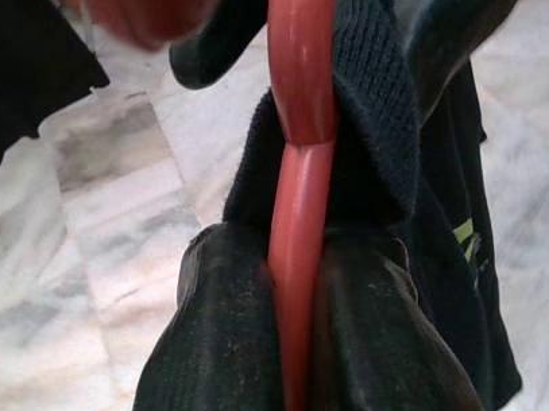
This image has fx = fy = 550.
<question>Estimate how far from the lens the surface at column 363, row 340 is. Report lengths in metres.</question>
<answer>approximately 0.062 m</answer>
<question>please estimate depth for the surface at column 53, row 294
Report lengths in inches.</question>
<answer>approximately 45.7 in</answer>
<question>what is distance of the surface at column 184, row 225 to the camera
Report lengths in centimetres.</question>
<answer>approximately 114.5 cm</answer>
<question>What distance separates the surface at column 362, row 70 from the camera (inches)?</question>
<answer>approximately 3.1 in</answer>
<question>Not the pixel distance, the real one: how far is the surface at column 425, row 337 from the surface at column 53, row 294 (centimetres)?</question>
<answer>approximately 121.9 cm</answer>
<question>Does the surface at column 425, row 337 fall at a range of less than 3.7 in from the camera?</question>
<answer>yes</answer>
